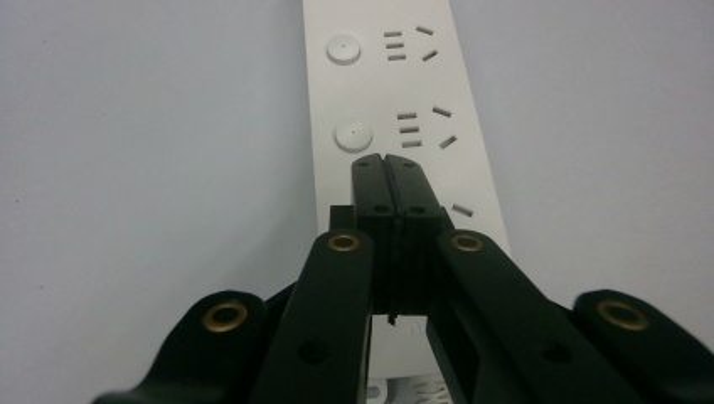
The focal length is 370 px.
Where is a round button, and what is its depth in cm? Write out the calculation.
Pixel: (342, 46)
Opposite edges: (327, 50), (359, 50)
Span in pixels = 359 - 327 = 32 px
Physical span ≈ 1.4 cm
Depth = focal length * physical span / span in pixels = 370 * 1.4 / 32 = 16.2 cm
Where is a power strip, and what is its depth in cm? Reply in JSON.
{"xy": [393, 106], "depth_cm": 15.3}
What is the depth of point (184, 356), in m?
0.05
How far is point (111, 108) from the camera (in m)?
0.19
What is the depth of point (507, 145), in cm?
17.9
